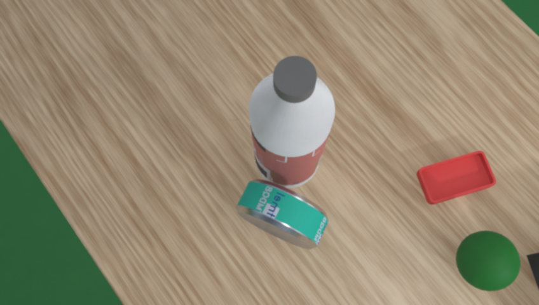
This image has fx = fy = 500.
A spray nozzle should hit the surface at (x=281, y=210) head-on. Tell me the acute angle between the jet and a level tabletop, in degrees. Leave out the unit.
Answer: 89
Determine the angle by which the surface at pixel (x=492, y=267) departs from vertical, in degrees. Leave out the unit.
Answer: 68
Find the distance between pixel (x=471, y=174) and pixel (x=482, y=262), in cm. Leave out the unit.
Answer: 11
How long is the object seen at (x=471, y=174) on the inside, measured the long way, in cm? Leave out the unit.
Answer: 7
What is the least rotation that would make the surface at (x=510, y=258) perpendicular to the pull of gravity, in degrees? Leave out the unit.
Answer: 21
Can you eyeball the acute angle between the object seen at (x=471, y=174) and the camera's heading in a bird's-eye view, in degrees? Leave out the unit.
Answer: 75
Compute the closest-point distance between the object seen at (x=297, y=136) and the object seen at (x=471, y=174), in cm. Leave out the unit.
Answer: 10
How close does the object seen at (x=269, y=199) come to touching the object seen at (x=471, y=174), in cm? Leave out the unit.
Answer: 11
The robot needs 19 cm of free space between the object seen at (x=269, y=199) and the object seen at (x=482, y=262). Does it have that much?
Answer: No.
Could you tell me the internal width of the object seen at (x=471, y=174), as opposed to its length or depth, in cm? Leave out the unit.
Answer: 3
